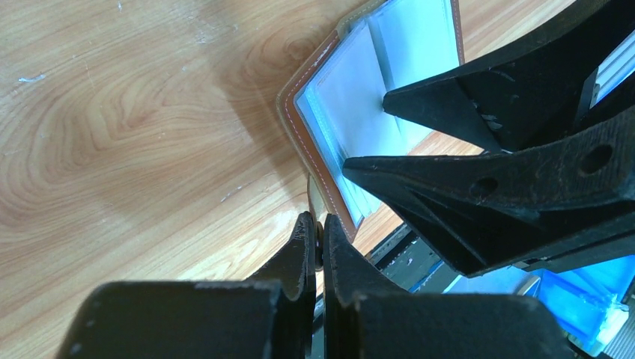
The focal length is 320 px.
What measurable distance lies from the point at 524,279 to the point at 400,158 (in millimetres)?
596

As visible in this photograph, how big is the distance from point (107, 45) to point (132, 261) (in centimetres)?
9.3

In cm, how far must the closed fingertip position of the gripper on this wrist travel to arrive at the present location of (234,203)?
5.0

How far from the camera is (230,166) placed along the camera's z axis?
161mm

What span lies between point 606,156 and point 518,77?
7.5 cm

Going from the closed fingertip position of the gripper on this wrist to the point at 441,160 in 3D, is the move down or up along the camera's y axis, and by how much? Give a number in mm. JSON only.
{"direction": "up", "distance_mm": 26}

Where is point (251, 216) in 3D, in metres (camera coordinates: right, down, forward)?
(-0.040, 0.019, 0.179)

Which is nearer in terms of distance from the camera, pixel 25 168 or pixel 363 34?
pixel 25 168

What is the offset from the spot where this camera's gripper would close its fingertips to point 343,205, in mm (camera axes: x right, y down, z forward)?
(12, -5, 29)

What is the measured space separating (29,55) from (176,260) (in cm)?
10.2

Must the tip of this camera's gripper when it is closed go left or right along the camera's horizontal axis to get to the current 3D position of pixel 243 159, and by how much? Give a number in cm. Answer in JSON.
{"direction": "left", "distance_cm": 3.9}

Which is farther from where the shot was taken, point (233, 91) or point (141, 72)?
point (233, 91)

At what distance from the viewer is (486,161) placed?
0.11m

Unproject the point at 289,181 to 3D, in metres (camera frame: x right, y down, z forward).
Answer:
(-0.019, -0.001, 0.186)

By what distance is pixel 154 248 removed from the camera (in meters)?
0.15

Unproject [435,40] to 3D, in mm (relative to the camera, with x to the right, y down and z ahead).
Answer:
(69, -88, 199)

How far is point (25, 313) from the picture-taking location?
0.429ft

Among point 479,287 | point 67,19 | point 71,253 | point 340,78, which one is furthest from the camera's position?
point 479,287

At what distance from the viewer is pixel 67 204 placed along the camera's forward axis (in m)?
0.12

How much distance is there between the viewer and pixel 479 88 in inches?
5.81

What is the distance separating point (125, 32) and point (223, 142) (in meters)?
0.06

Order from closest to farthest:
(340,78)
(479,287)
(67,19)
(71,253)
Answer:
(67,19) → (71,253) → (340,78) → (479,287)

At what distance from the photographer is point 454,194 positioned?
0.365 feet

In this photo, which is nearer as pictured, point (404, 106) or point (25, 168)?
point (25, 168)

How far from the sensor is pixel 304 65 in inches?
6.01

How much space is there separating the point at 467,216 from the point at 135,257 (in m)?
0.15

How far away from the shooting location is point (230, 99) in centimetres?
14.8
